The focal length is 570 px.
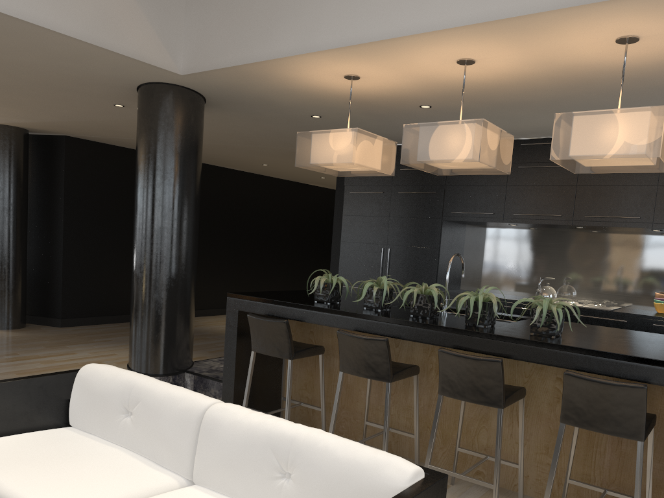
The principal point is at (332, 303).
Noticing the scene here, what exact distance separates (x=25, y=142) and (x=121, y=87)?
3.56 meters

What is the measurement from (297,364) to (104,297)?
5.27 m

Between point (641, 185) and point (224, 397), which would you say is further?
point (641, 185)

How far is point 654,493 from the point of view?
10.5ft

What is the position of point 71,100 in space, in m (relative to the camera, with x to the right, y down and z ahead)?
(-2.62, -2.05, 5.76)

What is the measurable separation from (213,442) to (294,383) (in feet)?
8.04

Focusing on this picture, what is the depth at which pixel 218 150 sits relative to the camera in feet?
27.8

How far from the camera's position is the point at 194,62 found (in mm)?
4453

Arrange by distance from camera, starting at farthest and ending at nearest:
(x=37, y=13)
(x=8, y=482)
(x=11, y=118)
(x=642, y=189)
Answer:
1. (x=11, y=118)
2. (x=642, y=189)
3. (x=37, y=13)
4. (x=8, y=482)

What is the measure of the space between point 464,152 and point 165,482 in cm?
250

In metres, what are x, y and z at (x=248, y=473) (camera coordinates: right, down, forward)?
(-0.32, 0.64, 2.17)

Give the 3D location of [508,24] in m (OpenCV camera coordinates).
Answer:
(0.95, -1.51, 3.10)

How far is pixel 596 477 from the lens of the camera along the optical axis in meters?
3.38

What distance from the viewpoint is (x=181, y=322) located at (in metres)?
5.20

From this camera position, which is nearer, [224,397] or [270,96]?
[224,397]

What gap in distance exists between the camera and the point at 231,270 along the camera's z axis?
35.8 feet

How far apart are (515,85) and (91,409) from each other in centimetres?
356

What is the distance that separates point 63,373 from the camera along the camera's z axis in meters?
2.89

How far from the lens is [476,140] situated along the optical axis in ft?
11.3

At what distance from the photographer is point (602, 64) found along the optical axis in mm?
3611

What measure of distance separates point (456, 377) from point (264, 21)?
9.13ft

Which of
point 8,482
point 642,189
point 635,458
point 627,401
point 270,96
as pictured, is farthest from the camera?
point 642,189

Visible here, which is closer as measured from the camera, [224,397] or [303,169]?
[224,397]
